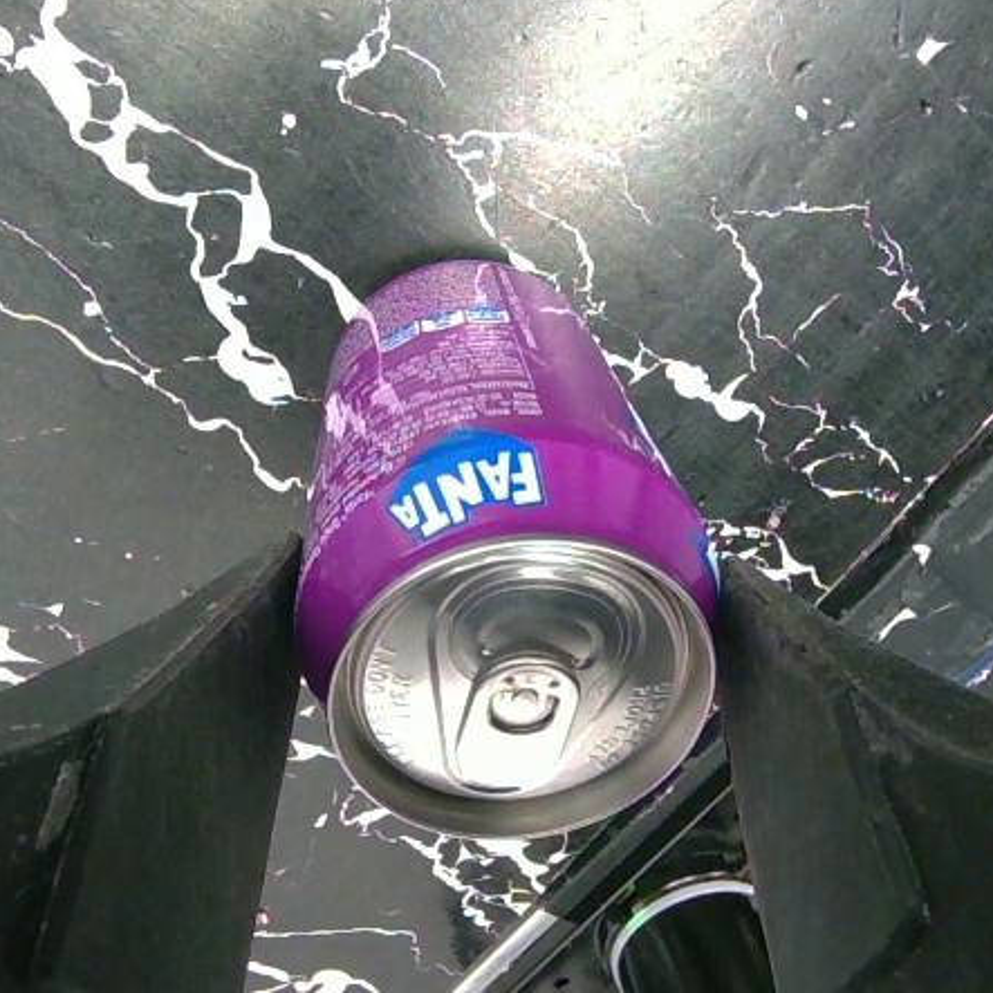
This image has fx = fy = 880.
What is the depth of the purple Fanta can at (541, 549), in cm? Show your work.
True span ≈ 5.7 cm
Opposite edges: (305, 549), (711, 549)
Apparent span = 711 - 305 = 406 px
Distance from the camera = focal length · true span / apparent span = 880 · 5.7 / 406 = 12.4 cm
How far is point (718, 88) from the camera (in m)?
0.202
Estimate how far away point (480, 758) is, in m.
0.124
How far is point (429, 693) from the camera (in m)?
0.119
